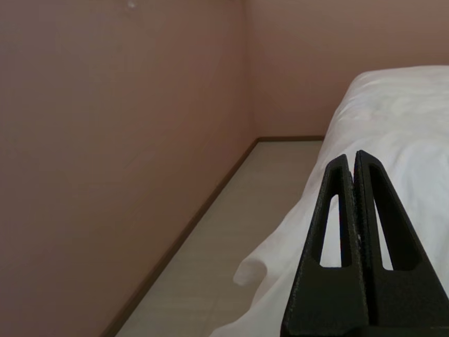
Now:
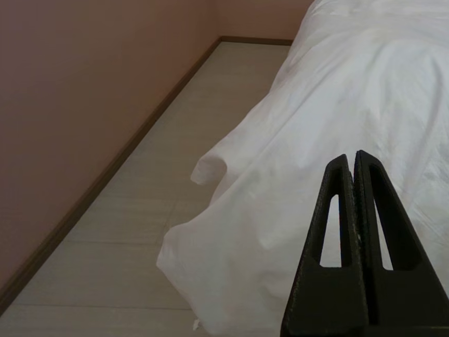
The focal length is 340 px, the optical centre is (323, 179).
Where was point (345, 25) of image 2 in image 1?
[368, 131]
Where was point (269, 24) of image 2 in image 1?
[301, 123]
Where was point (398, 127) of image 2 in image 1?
[423, 223]
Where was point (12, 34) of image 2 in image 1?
[91, 158]
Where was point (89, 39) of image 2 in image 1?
[148, 154]
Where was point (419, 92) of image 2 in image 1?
[439, 189]
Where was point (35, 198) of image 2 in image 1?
[91, 301]
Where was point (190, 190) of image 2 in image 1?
[230, 286]
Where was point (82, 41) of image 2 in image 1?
[142, 157]
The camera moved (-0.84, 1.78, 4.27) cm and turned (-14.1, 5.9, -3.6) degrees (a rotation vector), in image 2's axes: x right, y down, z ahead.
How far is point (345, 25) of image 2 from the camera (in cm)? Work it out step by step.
Same point in image 1: (368, 131)
Lens distortion: small
Corrected for the turn = (368, 131) rotated by (14.1, -5.9, 3.6) degrees = (340, 44)
Shift in y = 44 - 25 = 19 px
Pixels from centre = 44 - 179 = -135 px
Depth = (focal length * move down - pixels from centre * move ahead) / shift = (340 * 1.78 - (-135) * 4.27) / 19 = (605.2 - (-576.45)) / 19 = 1181.65 / 19 = 62.2 cm
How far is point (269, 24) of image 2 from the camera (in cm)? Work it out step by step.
Same point in image 1: (301, 123)
Lens distortion: small
Corrected for the turn = (301, 123) rotated by (14.1, -5.9, 3.6) degrees = (269, 28)
Shift in y = 28 - 24 = 4 px, too small to triangulate
Depth ≈ 247.4 cm
